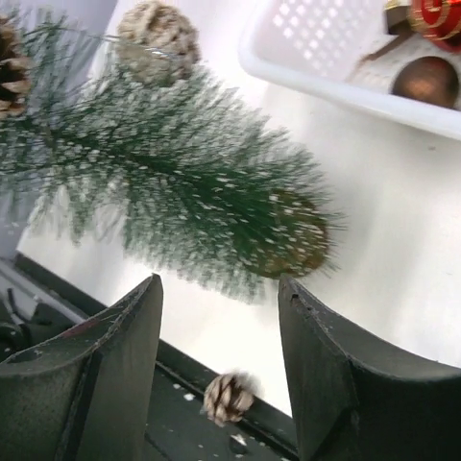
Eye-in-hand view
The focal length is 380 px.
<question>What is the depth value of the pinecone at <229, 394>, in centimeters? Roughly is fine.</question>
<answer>31</answer>
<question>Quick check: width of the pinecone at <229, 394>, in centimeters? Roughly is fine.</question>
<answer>4</answer>
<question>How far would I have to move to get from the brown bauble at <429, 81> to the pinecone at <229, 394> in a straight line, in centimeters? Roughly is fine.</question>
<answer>28</answer>
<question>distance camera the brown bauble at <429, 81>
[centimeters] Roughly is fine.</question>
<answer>26</answer>
